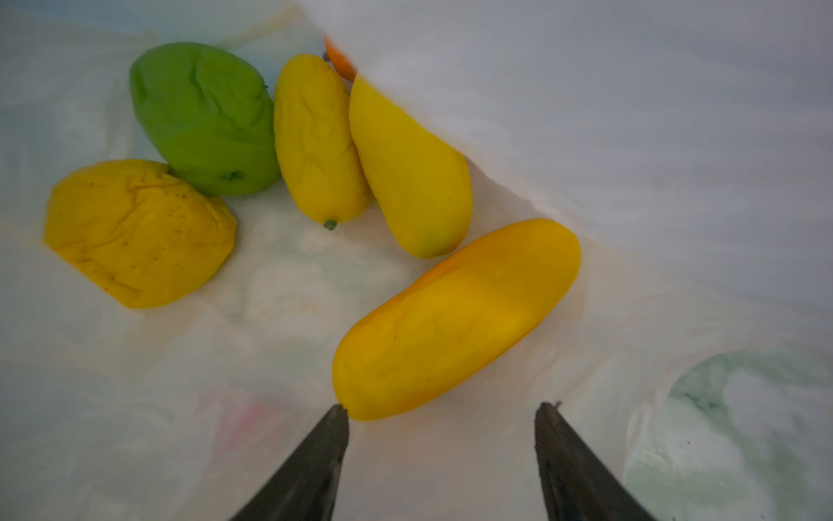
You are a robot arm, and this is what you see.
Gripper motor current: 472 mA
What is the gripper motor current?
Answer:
The gripper motor current is 472 mA.
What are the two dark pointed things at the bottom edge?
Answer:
They are the tips of the gripper's fingers.
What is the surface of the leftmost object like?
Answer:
Its surface is wrinkled and creased.
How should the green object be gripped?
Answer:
Grip it gently around its sides so that it isn't crushed.
